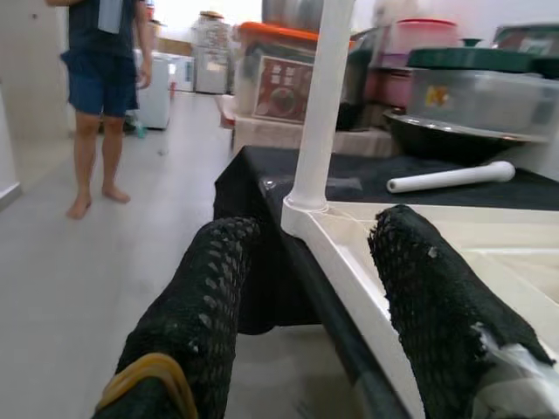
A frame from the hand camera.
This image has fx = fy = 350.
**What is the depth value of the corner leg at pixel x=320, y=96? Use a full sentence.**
The z-distance from the camera to the corner leg at pixel x=320, y=96 is 0.353 m.

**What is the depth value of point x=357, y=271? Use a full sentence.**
The z-distance from the camera to point x=357, y=271 is 0.288 m.

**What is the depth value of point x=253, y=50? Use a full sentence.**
The z-distance from the camera to point x=253, y=50 is 1.102 m.

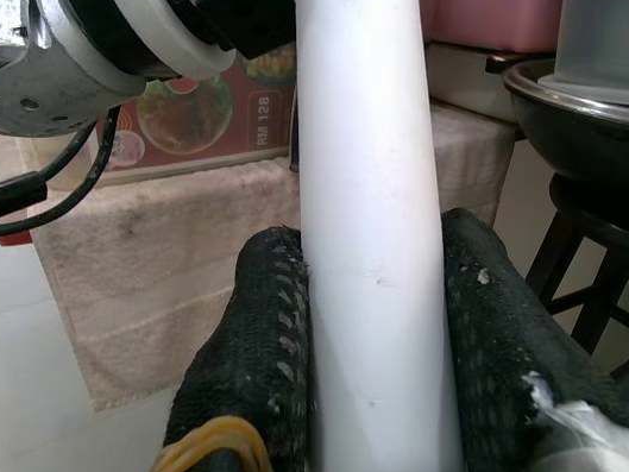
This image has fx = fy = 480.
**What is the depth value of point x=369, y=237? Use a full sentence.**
The z-distance from the camera to point x=369, y=237 is 0.078 m.

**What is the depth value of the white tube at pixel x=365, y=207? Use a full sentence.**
The z-distance from the camera to the white tube at pixel x=365, y=207 is 0.080 m.

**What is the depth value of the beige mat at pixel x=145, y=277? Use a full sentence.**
The z-distance from the camera to the beige mat at pixel x=145, y=277 is 0.463 m.

